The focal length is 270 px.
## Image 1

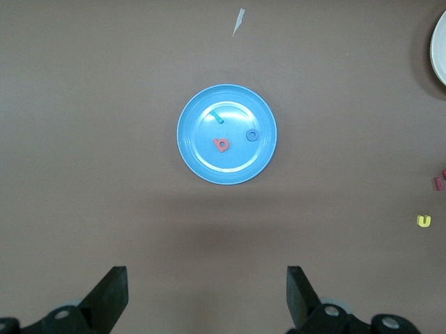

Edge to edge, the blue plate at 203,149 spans 0.197 metres.
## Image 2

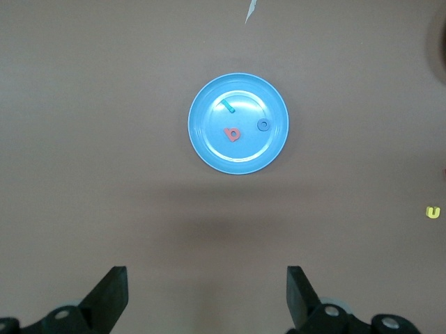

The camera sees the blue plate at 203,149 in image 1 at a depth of 0.554 metres.
